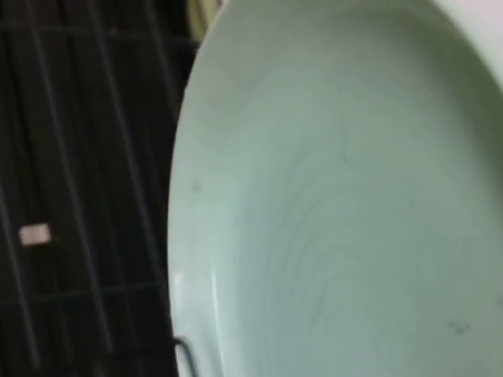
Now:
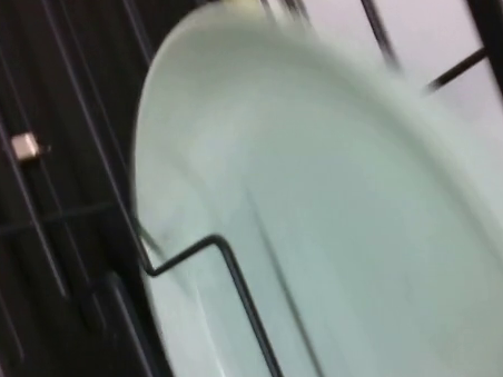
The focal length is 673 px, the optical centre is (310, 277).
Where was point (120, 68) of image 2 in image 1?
[125, 179]
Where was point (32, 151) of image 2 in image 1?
[43, 239]
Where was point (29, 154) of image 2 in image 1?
[38, 241]
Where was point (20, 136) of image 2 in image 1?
[33, 226]
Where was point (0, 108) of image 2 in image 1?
[20, 198]
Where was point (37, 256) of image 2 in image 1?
[26, 326]
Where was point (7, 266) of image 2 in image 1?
out of view
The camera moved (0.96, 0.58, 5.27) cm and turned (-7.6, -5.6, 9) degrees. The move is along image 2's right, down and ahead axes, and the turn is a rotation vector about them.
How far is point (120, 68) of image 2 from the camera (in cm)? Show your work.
Match in image 1: (125, 179)
Lens distortion: small
Corrected for the turn = (125, 179) rotated by (7.6, 5.6, -9) degrees = (170, 115)
Shift in x = 170 - 120 = 50 px
Pixels from centre = 170 - 310 = -140 px
Depth = (focal length * move right - pixels from centre * move ahead) / shift = (673 * 0.96 - (-140) * 5.27) / 50 = (646.08 - (-737.8)) / 50 = 1383.88 / 50 = 27.7 cm
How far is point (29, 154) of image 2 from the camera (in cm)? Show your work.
Match in image 1: (38, 241)
Lens distortion: small
Corrected for the turn = (38, 241) rotated by (7.6, 5.6, -9) degrees = (100, 191)
Shift in x = 100 - 29 = 71 px
Pixels from centre = 100 - 310 = -210 px
Depth = (focal length * move right - pixels from centre * move ahead) / shift = (673 * 0.96 - (-210) * 5.27) / 71 = (646.08 - (-1106.7)) / 71 = 1752.78 / 71 = 24.7 cm
